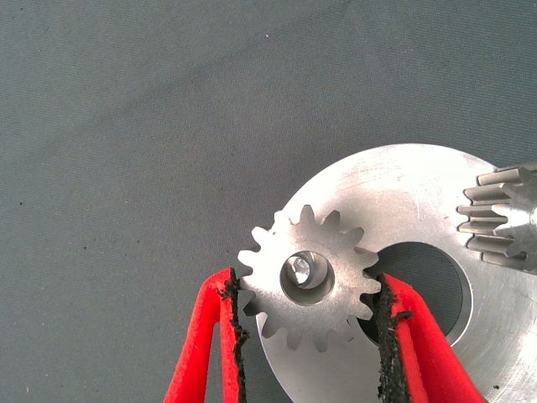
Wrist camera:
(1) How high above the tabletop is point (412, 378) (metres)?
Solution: It's 0.079m up.
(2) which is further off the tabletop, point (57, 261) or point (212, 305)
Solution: Point (212, 305) is higher.
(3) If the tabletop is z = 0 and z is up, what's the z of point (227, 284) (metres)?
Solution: It's 0.059m up.
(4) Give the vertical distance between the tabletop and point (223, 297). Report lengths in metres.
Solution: It's 0.061m up.
